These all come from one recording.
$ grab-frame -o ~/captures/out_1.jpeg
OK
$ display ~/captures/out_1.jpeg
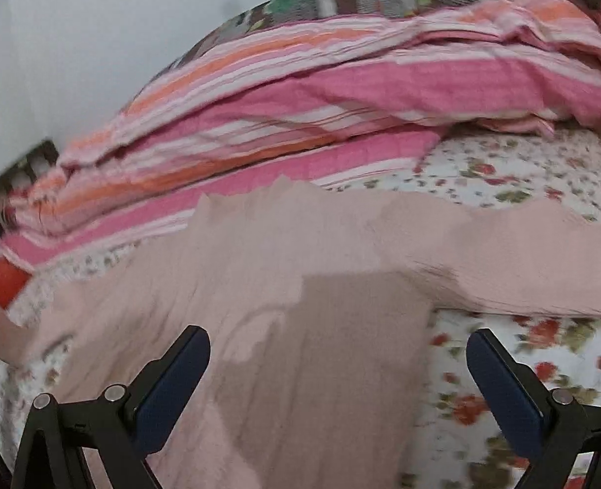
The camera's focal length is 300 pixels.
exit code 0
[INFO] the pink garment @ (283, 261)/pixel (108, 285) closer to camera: The pink garment @ (283, 261)
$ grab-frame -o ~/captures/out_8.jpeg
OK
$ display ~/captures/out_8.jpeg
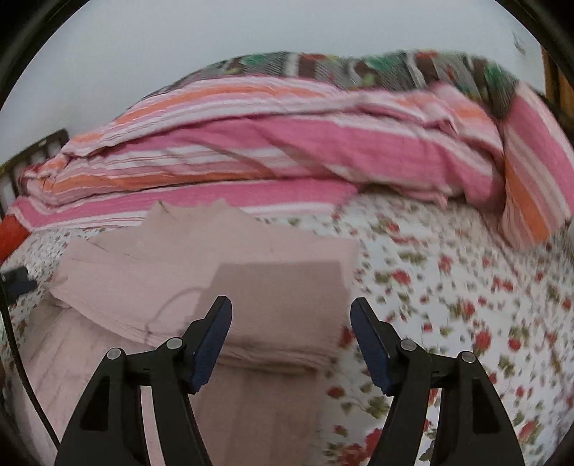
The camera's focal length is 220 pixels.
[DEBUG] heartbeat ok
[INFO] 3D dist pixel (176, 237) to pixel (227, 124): 0.185m
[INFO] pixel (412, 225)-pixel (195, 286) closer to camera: Pixel (195, 286)
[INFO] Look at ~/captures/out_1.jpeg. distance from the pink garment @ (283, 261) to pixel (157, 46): 0.765m
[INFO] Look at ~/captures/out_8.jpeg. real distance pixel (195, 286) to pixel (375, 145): 0.293m
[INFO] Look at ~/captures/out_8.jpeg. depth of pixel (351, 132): 0.284m
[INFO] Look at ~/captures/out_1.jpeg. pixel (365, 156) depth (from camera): 0.361m
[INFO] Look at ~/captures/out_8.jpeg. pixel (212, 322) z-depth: 0.089m
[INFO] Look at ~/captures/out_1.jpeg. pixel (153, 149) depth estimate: 0.453m
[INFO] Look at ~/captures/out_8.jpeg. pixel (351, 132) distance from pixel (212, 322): 0.303m
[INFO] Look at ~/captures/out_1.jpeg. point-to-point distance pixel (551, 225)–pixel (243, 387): 0.231m
